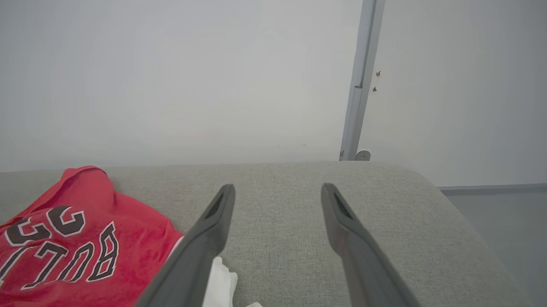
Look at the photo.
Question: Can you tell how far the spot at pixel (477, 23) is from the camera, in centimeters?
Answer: ~45.8 cm

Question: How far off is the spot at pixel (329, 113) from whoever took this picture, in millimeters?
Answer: ~521 mm

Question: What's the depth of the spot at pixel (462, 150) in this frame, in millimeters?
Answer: ~639 mm

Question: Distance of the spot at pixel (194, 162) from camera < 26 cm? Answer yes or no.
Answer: No

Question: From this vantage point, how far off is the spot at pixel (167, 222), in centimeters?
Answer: ~28.1 cm

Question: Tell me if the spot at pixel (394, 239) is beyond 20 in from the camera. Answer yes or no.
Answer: No

